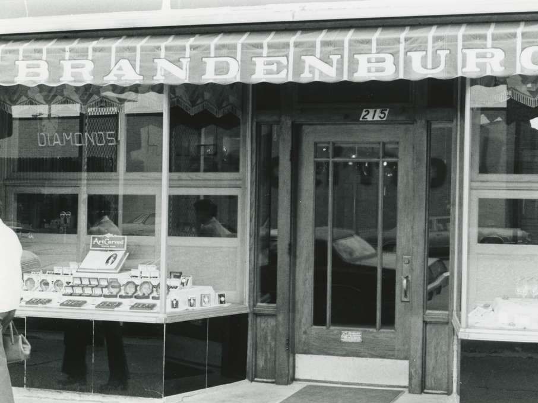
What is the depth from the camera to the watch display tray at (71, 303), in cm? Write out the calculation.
Opposite edges: (60, 302), (84, 304)
True span across the line of sight ≈ 22.5 cm
Apparent span = sqrt((84 - 60)^2 + (304 - 302)^2) = 24 px
Focal length ≈ 770 px
Distance from the camera = focal length * true span / apparent span = 770 * 22.5 / 24 = 721.9 cm
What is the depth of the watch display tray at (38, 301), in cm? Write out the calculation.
Opposite edges: (25, 301), (51, 301)
True span across the line of sight ≈ 24.3 cm
Apparent span = 51 - 25 = 26 px
Distance from the camera = focal length * true span / apparent span = 770 * 24.3 / 26 = 719.7 cm
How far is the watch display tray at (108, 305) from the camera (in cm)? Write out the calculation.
Opposite edges: (96, 304), (120, 305)
True span across the line of sight ≈ 21.9 cm
Apparent span = sqrt((120 - 96)^2 + (305 - 304)^2) = 24 px
Distance from the camera = focal length * true span / apparent span = 770 * 21.9 / 24 = 702.6 cm
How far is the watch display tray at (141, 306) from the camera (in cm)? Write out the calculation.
Opposite edges: (130, 305), (156, 307)
True span across the line of sight ≈ 23.0 cm
Apparent span = sqrt((156 - 130)^2 + (307 - 305)^2) = 26 px
Distance from the camera = focal length * true span / apparent span = 770 * 23.0 / 26 = 681.2 cm
